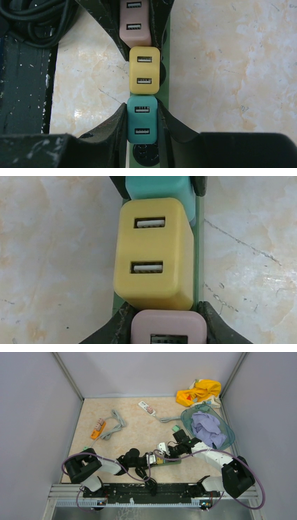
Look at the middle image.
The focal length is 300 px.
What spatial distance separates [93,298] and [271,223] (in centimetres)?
12.5

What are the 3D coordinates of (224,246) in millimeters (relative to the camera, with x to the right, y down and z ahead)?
(49, -9, 189)

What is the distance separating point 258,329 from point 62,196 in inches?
6.61

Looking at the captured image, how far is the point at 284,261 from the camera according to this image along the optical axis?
178 mm

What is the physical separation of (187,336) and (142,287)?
2.3 centimetres

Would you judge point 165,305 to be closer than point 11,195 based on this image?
Yes

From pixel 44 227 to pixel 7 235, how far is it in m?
0.030

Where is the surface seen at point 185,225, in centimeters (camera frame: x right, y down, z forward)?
(1.4, -1.4, 11.7)

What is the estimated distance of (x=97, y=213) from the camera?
21.8 centimetres

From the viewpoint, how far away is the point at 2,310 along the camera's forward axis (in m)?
0.207

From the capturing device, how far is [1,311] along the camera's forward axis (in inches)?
8.13

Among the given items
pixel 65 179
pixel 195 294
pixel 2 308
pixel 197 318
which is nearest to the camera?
pixel 197 318

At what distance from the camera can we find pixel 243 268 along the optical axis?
0.596 ft

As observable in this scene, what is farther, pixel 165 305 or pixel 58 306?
pixel 58 306

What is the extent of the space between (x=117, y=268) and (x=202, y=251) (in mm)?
89

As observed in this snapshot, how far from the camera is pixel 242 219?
193 mm

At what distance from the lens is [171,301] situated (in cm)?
10.8

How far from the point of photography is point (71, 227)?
219mm

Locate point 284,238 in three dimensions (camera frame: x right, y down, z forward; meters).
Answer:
(0.086, -0.014, 0.183)

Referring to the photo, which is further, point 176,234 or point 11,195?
point 11,195

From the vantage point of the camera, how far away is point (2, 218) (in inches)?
9.23

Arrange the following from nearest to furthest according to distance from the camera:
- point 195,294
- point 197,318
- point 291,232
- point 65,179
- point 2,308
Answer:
1. point 197,318
2. point 195,294
3. point 291,232
4. point 2,308
5. point 65,179
